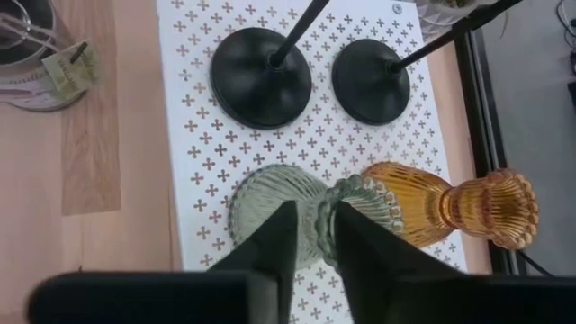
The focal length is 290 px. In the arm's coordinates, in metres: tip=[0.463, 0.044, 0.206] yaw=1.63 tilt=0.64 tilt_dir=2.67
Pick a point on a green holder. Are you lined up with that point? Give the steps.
Green holder: pixel (268, 195)
Spot straight below the gripper: (226, 215)
Gap right in the image ≈ 0.004 m
Gap up in the image ≈ 0.011 m
Image right, in the arm's axes = (cos(yaw), sin(yaw)) = (cos(1.63), sin(1.63)) = (-0.059, 0.998)
Image up, in the arm's axes = (-sin(yaw), cos(yaw)) = (-0.998, -0.059)
Move = gap right · image right + gap up · image up = 0.004 · (-0.059, 0.998) + 0.011 · (-0.998, -0.059) = (-0.011, 0.003) m
Target = tip + move = (0.463, 0.044) + (-0.011, 0.003) = (0.452, 0.047) m
Distance to move = √((-0.011)² + 0.003²) = 0.011 m
Lined up (within 0.02 m)? 0.011 < 0.02, so yes
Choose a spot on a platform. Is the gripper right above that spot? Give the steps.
Platform: pixel (180, 108)
Spot straight below the gripper: (226, 215)
Gap right in the image ≈ -0.051 m
Gap up in the image ≈ 0.062 m
Image right, in the arm's axes = (cos(yaw), sin(yaw)) = (cos(1.63), sin(1.63)) = (-0.059, 0.998)
Image up, in the arm's axes = (-sin(yaw), cos(yaw)) = (-0.998, -0.059)
Move = gap right · image right + gap up · image up = -0.051 · (-0.059, 0.998) + 0.062 · (-0.998, -0.059) = (-0.059, -0.055) m
Target = tip + move = (0.463, 0.044) + (-0.059, -0.055) = (0.404, -0.011) m
Distance to move = √((-0.059)² + (-0.055)²) = 0.081 m
Lined up (within 0.02 m)? 0.081 ≥ 0.02, so no
